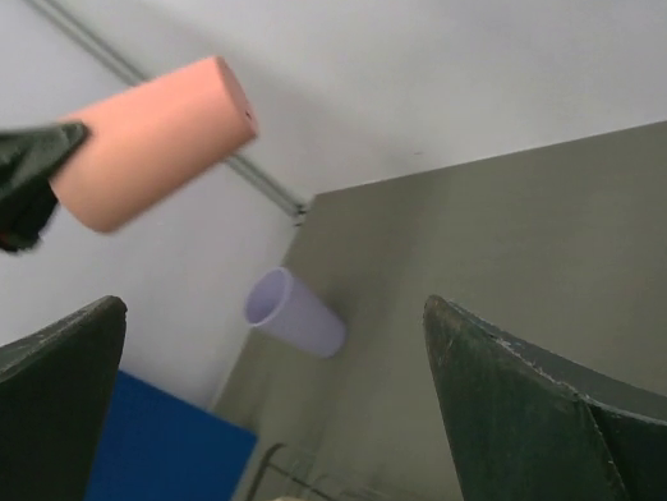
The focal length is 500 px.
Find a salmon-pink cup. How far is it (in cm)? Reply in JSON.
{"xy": [152, 141], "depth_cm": 31.6}
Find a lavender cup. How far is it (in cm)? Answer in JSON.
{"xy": [298, 313], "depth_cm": 63.5}
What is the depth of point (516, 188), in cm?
61.9
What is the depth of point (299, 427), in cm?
65.8
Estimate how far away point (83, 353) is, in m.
0.118
